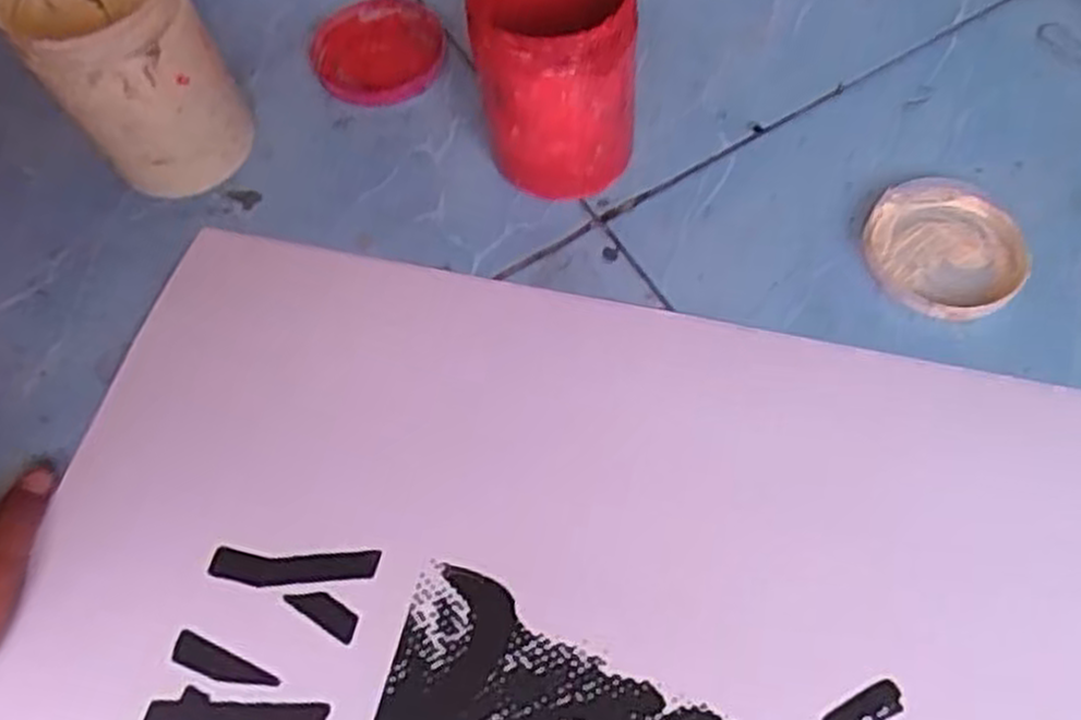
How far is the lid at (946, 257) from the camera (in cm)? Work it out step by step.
Edges: (862, 250), (1029, 250)
Physical size ~ 9.7 cm
Size in the image = 1029 - 862 = 167 px
Focal length ~ 850 px
Depth = focal length * physical size / size in the image = 850 * 9.7 / 167 = 49.4 cm
